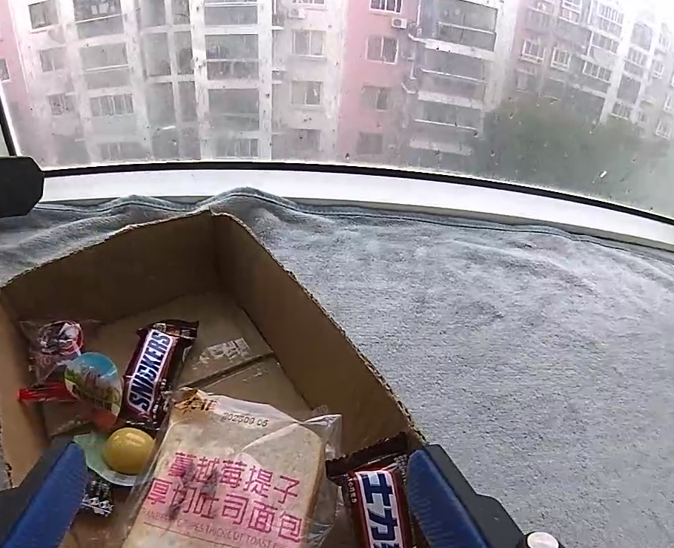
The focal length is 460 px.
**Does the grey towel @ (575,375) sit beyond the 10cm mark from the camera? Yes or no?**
Yes

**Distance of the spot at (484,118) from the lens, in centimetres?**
41.3

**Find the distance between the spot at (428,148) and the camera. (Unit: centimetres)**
43.2

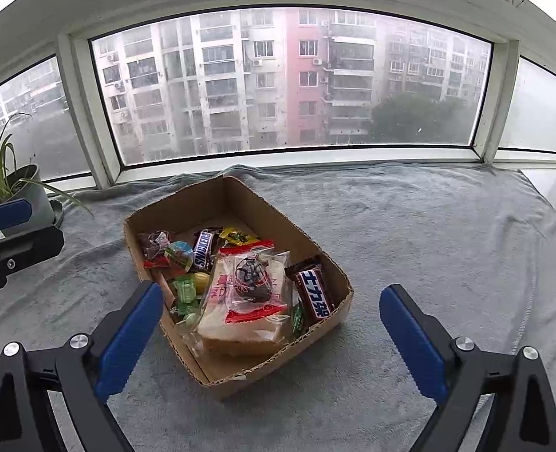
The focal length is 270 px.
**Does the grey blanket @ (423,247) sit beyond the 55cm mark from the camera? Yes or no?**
No

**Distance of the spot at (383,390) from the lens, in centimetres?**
21.7

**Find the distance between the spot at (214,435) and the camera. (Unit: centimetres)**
18.9

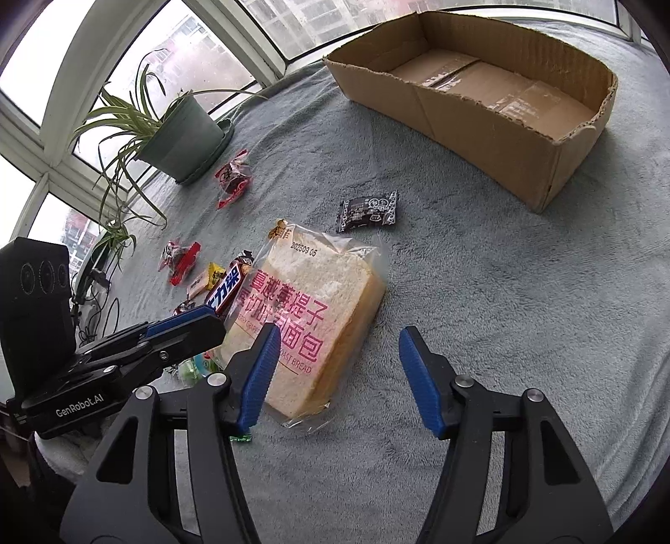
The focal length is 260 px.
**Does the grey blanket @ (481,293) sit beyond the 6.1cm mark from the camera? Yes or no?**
Yes

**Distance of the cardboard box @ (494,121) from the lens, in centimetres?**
9.9

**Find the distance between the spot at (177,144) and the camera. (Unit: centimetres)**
30.5

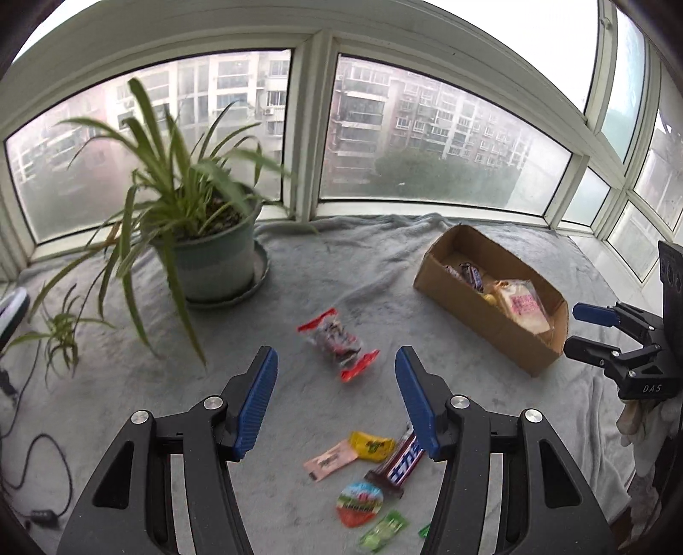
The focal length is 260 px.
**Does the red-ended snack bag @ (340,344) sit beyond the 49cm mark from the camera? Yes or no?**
No

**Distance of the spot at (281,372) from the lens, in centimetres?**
26.2

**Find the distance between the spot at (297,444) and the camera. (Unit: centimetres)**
21.1

